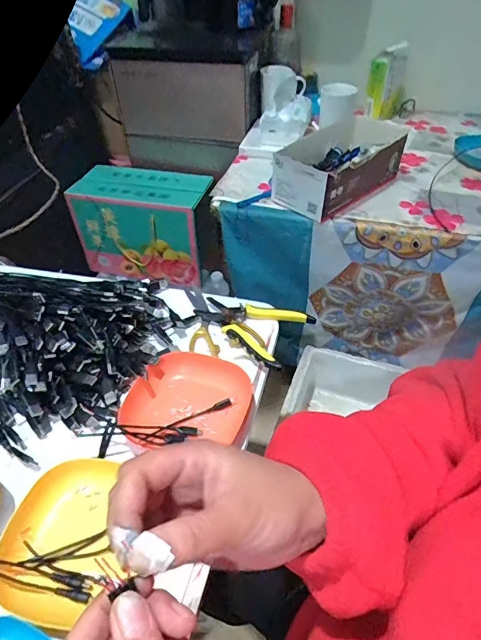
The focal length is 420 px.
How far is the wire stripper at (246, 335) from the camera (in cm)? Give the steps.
Opposite edges: (196, 309), (281, 366)
Actual size ≈ 14.4 cm
Size in pixels = √((281 − 196)² + (366 − 309)²) = 102 px
Distance from the camera = focal length × actual size ÷ size in pixels = 420 × 14.4 ÷ 102 = 59.3 cm
